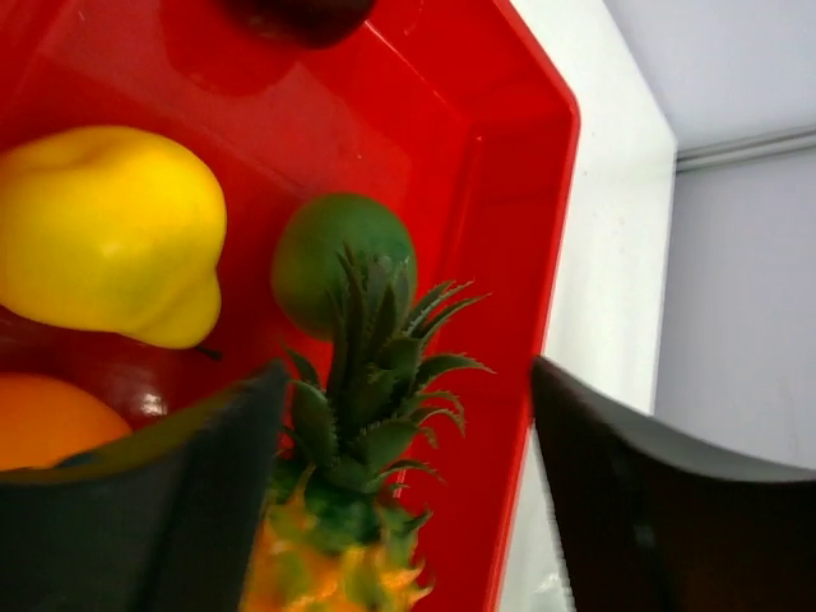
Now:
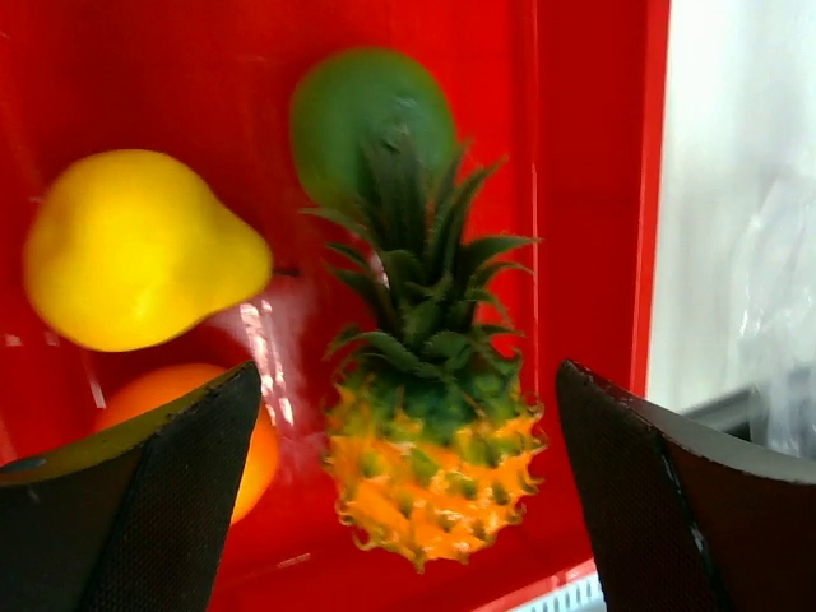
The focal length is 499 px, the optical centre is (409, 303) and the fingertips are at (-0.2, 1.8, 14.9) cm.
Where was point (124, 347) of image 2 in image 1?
[29, 309]
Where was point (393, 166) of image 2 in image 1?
[379, 275]
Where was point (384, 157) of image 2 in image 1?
[373, 268]
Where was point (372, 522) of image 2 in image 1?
out of view
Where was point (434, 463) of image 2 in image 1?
[305, 580]
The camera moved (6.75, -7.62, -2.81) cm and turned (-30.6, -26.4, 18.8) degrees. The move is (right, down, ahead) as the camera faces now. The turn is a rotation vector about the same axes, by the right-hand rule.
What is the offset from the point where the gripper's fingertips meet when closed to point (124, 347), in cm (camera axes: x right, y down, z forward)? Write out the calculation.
Match in image 1: (29, 309)
Lens distortion: small
With the camera's turn undone = (29, 309) rotated by (30.6, 26.4, -18.8) degrees = (275, 126)
Parallax in y = 126 - 347 = -221 px
Pixels from centre = 126 - 303 = -177 px
Depth = (focal length * move down - pixels from centre * move ahead) / parallax = (499 * (-7.62) - (-177) * (-2.81)) / (-221) = (-3802.38 - 497.37) / (-221) = -4299.75 / (-221) = 19.5 cm
Right of the camera = (x - centre x) * depth / focal length = (124 - 409) * 19.5 / 499 = -11.1 cm
Down from the camera = (y - centre y) * depth / focal length = (347 - 303) * 19.5 / 499 = 1.7 cm
From the fingertips = (right, down, depth) - fingertips = (-11.1, 1.7, 19.5) - (-0.2, 1.8, 14.9) = (-10.9, -0.1, 4.6) cm
Would the fingertips close on that exact spot? no
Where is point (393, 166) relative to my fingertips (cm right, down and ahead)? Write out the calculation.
Match in image 1: (379, 275)
Lens distortion: small
With the camera's turn undone = (379, 275) rotated by (30.6, 26.4, -18.8) degrees = (576, -78)
Parallax in y = -78 - 166 = -244 px
Pixels from centre = -78 - 303 = -381 px
Depth = (focal length * move down - pixels from centre * move ahead) / parallax = (499 * (-7.62) - (-381) * (-2.81)) / (-244) = (-3802.38 - 1070.61) / (-244) = -4872.99 / (-244) = 20.0 cm
Right of the camera = (x - centre x) * depth / focal length = (393 - 409) * 20.0 / 499 = -0.6 cm
Down from the camera = (y - centre y) * depth / focal length = (166 - 303) * 20.0 / 499 = -5.5 cm
From the fingertips = (right, down, depth) - fingertips = (-0.6, -5.5, 20.0) - (-0.2, 1.8, 14.9) = (-0.4, -7.3, 5.1) cm
Would the fingertips close on that exact spot? no
